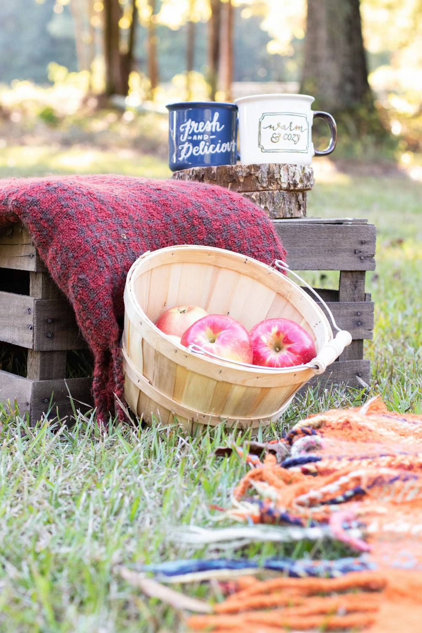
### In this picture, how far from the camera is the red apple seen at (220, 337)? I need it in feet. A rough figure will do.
roughly 4 feet

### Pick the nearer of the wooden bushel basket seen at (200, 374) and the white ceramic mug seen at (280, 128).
the wooden bushel basket

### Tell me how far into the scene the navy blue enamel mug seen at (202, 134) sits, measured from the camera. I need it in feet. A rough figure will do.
roughly 4 feet

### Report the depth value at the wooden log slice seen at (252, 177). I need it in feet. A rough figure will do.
roughly 4 feet

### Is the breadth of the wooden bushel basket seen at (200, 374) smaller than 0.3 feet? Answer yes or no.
no

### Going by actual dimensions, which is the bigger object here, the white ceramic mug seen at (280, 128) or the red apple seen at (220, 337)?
the white ceramic mug

